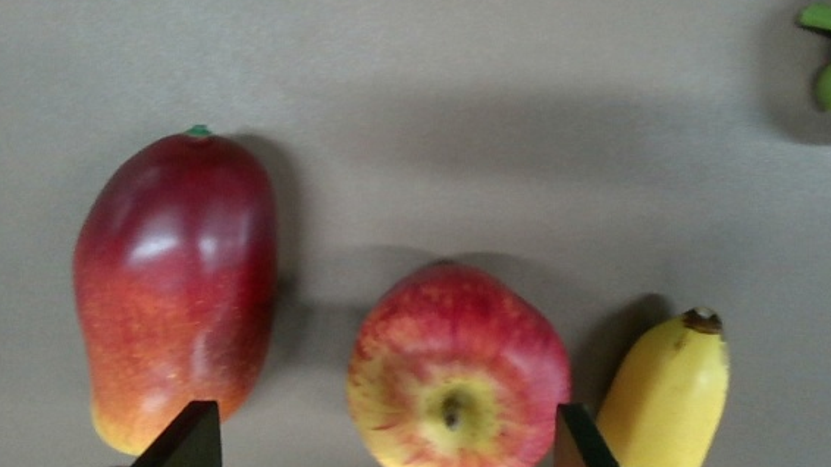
Give the lateral move that would center the gripper on the apple @ (x=458, y=378).
right: 2.1 cm
How far should the hand move laterally to line up with the banana @ (x=658, y=417)?
right: 9.6 cm
Guess how far the apple @ (x=458, y=378) is from the lens.
17.4 cm
How much does the wrist need to advance for the fingertips to be even with the banana @ (x=658, y=417)?
4.1 cm
To aim straight at the apple @ (x=458, y=378), how far up or down in the tool frame should the gripper travel?
up: 1.3 cm
